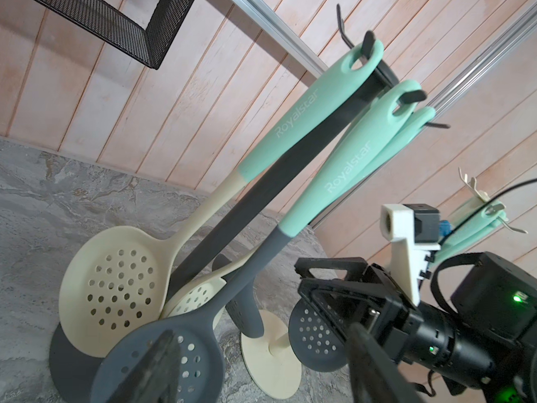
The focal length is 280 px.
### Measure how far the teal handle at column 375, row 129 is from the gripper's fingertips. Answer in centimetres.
Something like 11.4 cm.

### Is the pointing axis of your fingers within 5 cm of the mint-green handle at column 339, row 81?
No

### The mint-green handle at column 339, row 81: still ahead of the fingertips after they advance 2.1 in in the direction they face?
Yes

